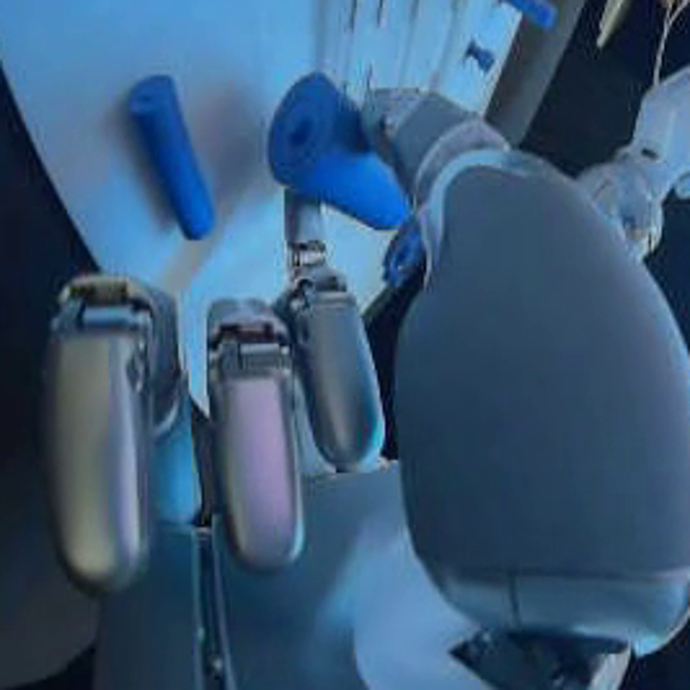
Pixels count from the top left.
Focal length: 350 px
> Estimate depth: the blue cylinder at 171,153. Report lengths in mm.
Approx. 90 mm
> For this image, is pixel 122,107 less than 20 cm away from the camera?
Yes
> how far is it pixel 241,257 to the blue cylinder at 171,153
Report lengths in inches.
Approx. 3.4 in
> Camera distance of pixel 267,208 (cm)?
Approx. 16.8 cm
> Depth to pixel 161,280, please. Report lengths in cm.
Approx. 13.9 cm
